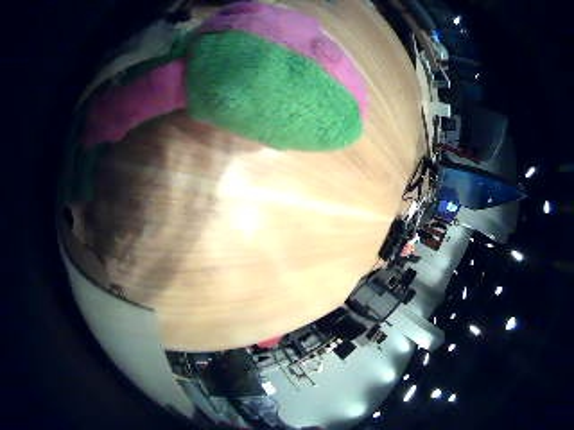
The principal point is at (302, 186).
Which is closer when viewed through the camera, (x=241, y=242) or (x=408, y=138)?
(x=241, y=242)

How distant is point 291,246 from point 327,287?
0.169 metres

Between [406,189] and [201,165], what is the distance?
1.902ft

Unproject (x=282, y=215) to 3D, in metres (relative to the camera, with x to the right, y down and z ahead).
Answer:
(-0.014, 0.017, 0.113)

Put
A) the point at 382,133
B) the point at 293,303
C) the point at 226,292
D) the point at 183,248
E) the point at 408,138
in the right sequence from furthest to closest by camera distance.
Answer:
the point at 408,138 → the point at 293,303 → the point at 382,133 → the point at 226,292 → the point at 183,248

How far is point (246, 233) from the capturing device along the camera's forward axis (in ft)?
0.329

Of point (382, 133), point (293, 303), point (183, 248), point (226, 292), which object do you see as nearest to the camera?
point (183, 248)

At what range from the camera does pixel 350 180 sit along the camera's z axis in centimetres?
14.9

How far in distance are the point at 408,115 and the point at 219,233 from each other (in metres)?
0.361

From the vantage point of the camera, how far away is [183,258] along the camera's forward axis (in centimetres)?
7.6

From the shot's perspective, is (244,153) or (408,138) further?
(408,138)

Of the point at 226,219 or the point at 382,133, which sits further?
the point at 382,133

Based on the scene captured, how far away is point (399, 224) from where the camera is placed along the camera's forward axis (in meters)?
0.465

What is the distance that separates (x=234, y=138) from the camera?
0.074 metres

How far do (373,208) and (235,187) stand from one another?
8.51 inches

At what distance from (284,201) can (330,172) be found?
54 millimetres

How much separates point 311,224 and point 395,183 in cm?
22.2

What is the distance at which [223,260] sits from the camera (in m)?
0.096

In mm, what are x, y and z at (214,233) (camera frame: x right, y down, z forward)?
(-61, 27, 86)

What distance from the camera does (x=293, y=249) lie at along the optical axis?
0.136 m

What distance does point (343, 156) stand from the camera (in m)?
0.130

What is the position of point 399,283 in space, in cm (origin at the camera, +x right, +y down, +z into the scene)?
(370.7, 324.4, 363.4)

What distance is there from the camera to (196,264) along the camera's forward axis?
8.3 centimetres
